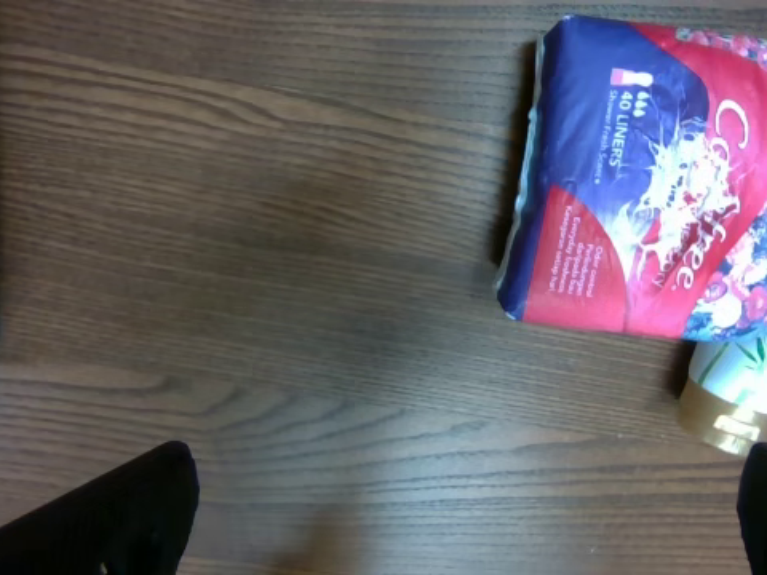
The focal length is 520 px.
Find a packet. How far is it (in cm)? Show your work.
Location: (683, 112)
Endpoints: (641, 334), (693, 30)
Size in the image = sqrt((693 - 641)^2 + (334 - 30)^2) = 308 px
Real size: about 12.9 cm
Depth = focal length * real size / size in the image = 520 * 12.9 / 308 = 21.8 cm
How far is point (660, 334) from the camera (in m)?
0.239
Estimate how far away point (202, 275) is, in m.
0.278
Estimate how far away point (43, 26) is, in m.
0.244
